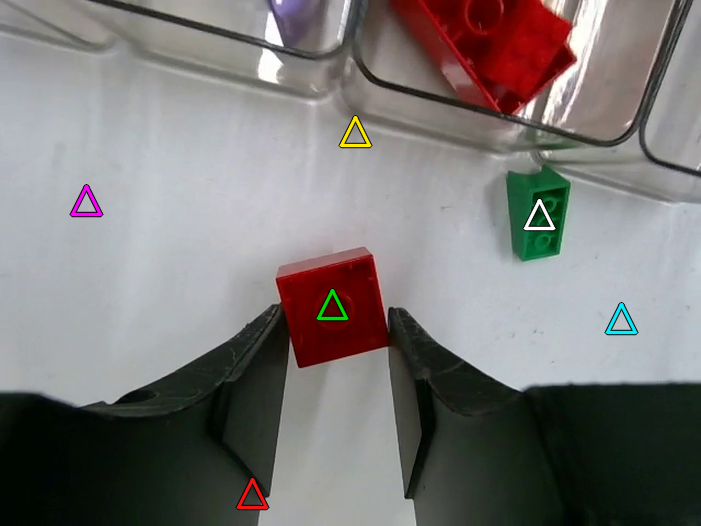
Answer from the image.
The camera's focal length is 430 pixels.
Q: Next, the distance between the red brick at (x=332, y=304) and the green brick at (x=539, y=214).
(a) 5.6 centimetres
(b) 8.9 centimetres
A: (b)
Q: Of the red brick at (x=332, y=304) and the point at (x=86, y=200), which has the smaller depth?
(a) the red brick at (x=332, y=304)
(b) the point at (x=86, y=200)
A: (a)
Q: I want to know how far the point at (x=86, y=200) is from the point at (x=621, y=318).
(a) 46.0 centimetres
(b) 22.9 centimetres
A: (b)
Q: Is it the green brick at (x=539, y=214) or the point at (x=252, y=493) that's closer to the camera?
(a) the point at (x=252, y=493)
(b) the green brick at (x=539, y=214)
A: (a)
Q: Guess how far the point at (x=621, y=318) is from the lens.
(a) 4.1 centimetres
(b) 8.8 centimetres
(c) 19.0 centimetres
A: (c)
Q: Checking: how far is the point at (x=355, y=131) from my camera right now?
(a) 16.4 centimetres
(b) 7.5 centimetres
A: (a)
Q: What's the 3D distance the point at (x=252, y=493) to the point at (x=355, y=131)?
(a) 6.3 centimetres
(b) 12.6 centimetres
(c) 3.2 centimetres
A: (b)
